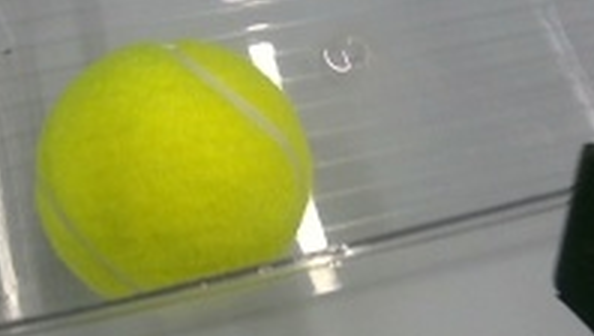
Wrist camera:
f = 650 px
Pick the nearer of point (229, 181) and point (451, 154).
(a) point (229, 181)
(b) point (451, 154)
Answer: a
